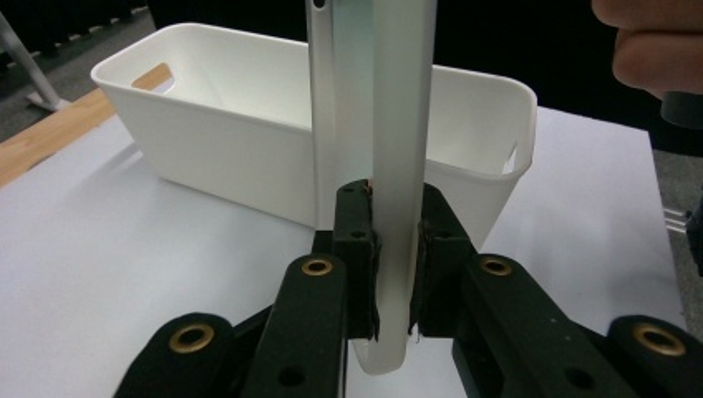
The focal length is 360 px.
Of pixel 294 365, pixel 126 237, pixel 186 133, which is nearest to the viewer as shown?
pixel 294 365

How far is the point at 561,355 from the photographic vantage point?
51 mm

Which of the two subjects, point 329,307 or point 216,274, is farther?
point 216,274

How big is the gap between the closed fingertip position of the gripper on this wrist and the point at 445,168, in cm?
7.0

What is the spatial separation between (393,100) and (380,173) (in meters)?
0.015

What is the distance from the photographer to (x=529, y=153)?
6.84 inches

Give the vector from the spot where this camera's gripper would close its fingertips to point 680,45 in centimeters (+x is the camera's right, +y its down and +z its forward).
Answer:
(9.5, -5.6, 0.2)

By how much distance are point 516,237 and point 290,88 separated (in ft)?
0.673

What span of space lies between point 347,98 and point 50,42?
2.357 meters

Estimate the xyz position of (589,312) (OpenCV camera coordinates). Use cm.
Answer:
(14.8, 7.1, 22.1)

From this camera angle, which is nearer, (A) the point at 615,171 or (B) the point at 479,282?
(B) the point at 479,282

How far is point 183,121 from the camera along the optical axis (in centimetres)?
22.4

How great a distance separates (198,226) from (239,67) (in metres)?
0.132

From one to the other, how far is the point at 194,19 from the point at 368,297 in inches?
56.48

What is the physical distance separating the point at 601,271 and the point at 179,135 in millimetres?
296

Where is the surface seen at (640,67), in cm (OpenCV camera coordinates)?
(9.9, -4.5, 12.2)

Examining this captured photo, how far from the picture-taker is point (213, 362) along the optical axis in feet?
0.174

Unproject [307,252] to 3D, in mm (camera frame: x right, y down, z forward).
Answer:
(-29, 38, 250)

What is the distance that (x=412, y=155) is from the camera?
72 mm

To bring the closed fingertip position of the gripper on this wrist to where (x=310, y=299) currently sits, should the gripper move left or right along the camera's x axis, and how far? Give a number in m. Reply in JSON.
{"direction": "left", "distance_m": 0.018}

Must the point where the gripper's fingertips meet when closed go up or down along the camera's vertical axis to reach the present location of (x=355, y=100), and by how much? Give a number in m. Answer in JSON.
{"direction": "up", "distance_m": 0.037}

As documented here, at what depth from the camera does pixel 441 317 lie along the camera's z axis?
0.081 meters

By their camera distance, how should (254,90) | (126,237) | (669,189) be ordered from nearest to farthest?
(126,237) → (254,90) → (669,189)

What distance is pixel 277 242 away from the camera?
0.256 m

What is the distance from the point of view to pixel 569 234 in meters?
0.262

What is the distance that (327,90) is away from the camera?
114 millimetres

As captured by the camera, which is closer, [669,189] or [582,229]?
[582,229]
